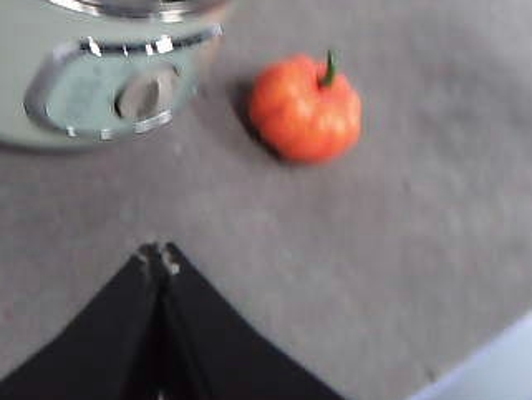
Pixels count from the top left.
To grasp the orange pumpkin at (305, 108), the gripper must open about 80 mm.
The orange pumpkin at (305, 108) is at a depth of 529 mm.
